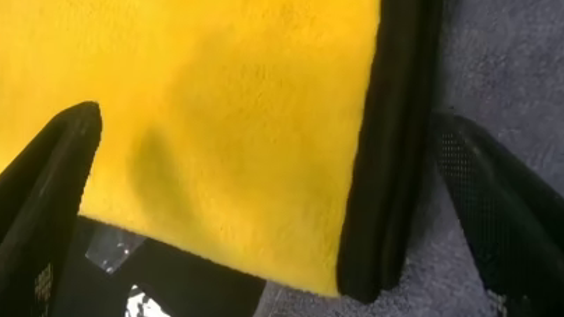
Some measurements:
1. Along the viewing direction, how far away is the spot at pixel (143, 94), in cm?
It's about 14.7 cm away.
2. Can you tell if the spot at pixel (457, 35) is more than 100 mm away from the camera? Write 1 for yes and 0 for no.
1
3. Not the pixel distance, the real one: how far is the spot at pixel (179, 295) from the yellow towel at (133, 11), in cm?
Estimated: 10.1 cm.
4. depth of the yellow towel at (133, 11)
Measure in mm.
146 mm.
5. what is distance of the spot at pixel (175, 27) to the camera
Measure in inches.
Its depth is about 5.6 in.
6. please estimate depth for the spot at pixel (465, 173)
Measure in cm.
It's 10.9 cm away.
